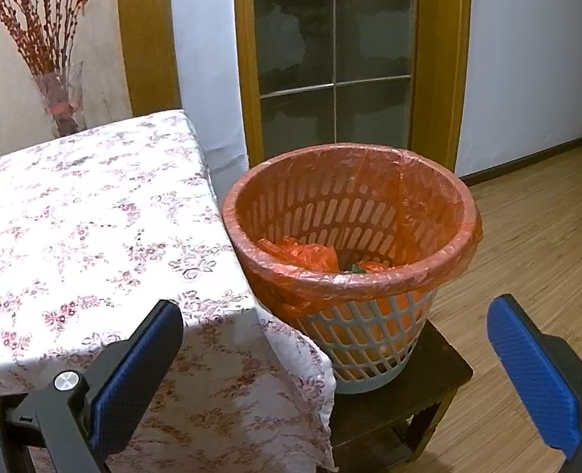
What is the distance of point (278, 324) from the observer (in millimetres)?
279

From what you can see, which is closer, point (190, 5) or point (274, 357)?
point (274, 357)

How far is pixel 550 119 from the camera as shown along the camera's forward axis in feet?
6.302

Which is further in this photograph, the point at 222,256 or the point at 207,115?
the point at 207,115

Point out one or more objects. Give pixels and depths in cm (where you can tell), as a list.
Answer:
- white waste basket (356, 334): 37.4 cm
- glass door (335, 6)
- low dark stool (398, 396): 47.8 cm

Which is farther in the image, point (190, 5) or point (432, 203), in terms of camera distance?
point (190, 5)

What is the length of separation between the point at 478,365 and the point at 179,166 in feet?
3.285

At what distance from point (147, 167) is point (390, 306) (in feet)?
1.208

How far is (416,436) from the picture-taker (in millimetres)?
696

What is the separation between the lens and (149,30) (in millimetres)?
907

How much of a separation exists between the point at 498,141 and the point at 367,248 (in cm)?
169.7

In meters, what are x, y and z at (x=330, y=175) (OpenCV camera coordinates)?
(0.057, -0.088, 0.527)

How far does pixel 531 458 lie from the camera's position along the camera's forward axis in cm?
68.9

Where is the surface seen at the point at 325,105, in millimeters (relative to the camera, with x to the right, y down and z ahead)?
(150, -598, 1606)

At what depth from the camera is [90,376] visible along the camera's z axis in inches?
3.00

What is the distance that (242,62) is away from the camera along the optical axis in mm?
1075

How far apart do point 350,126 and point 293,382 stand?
159.3 centimetres

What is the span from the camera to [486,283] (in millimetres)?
1251
